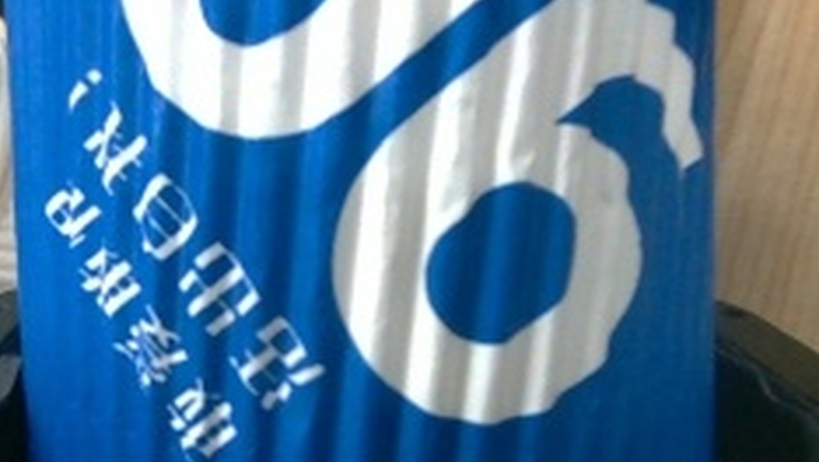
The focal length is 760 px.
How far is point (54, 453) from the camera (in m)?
0.063
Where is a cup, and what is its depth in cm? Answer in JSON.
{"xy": [358, 358], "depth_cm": 4.9}
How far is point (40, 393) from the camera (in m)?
0.063
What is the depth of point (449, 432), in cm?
5.0
